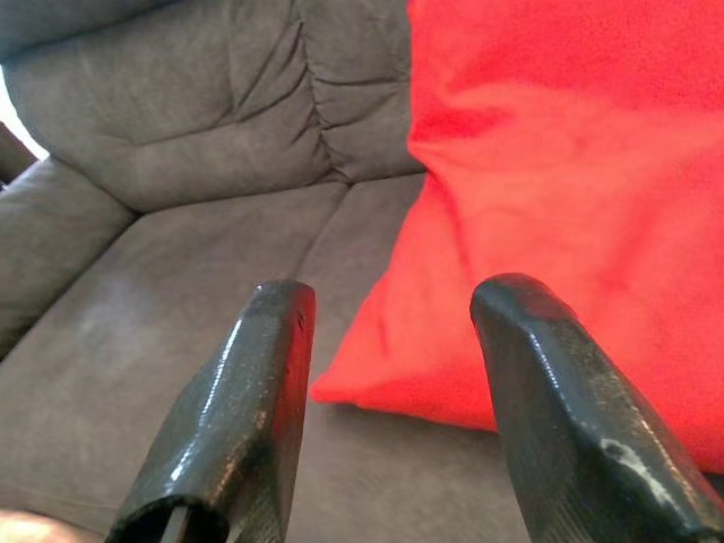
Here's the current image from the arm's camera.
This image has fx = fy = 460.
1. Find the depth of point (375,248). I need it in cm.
54.3 cm
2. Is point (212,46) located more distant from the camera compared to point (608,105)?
yes
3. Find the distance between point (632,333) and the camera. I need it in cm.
25.9 cm
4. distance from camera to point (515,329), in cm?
7.8 cm
